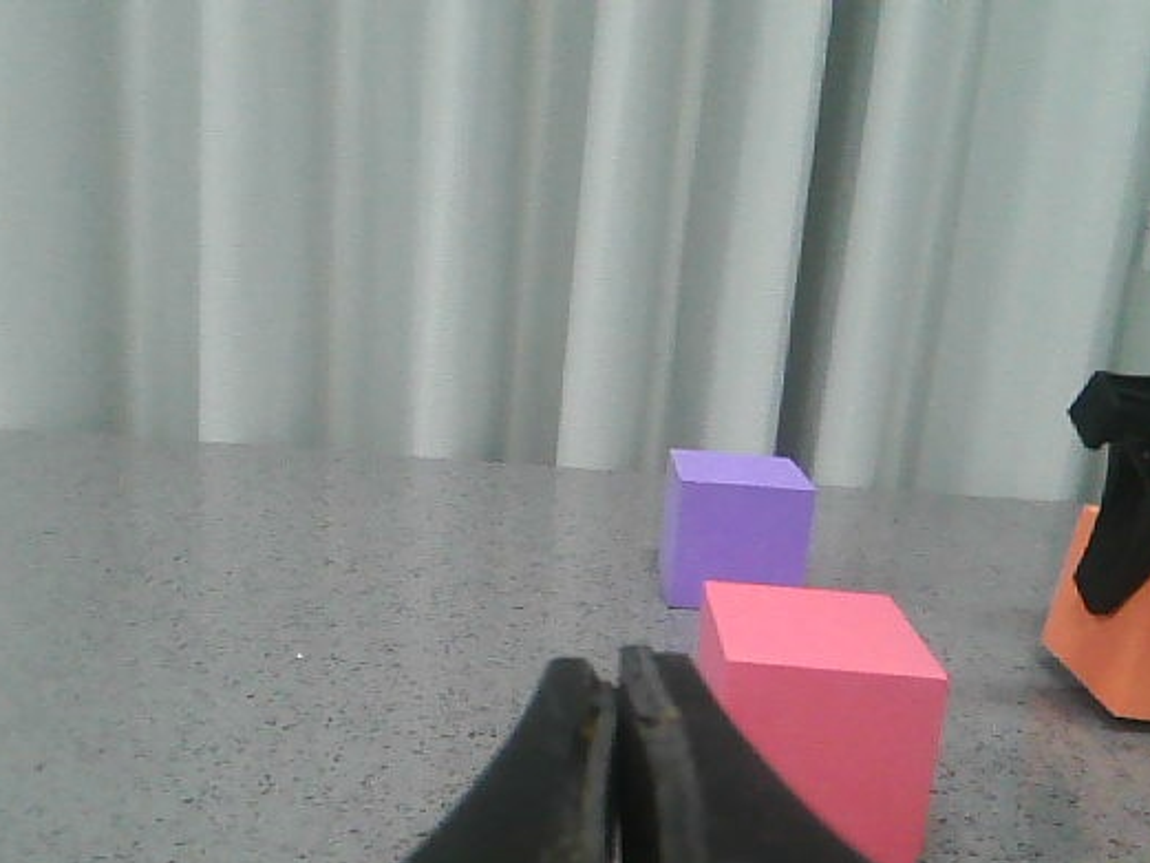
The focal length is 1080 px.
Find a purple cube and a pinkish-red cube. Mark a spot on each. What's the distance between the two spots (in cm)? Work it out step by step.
Purple cube: pixel (738, 528), depth ≈ 47.8 cm
Pinkish-red cube: pixel (826, 716), depth ≈ 29.1 cm
Difference in the image plane ≈ 4.2 cm
Depth difference = 47.8 − 29.1 = 18.7 cm
Total distance = √(difference in the image plane² + depth difference²) = √(4.2² + 18.7²) = 19.2 cm
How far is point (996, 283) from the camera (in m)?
0.73
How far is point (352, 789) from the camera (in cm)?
32.3
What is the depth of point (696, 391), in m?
0.73
